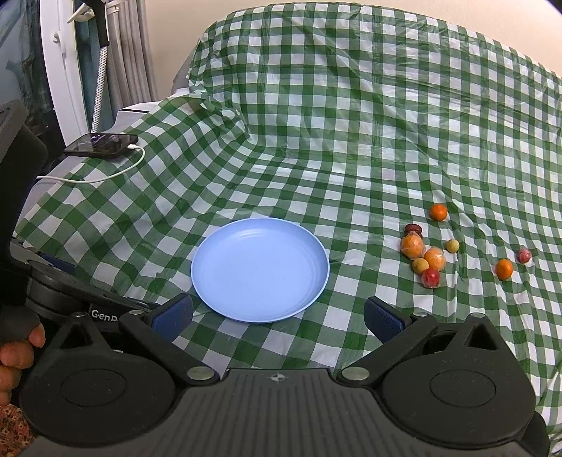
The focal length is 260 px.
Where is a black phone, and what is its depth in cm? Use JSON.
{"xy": [90, 145], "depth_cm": 36.9}
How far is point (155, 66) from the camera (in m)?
0.85
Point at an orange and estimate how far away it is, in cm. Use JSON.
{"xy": [504, 269], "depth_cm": 33.4}
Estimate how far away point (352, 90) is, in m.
0.56
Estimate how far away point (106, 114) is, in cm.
70.4
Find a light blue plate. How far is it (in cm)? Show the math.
Pixel: (260, 269)
Edge pixels: (191, 270), (328, 270)
Size in pixels = 328 - 191 = 137 px
Physical size ≈ 19.5 cm
Distance = focal length × physical size / size in pixels = 260 × 19.5 / 137 = 37.0 cm
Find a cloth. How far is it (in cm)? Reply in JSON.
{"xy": [338, 119], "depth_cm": 59.4}
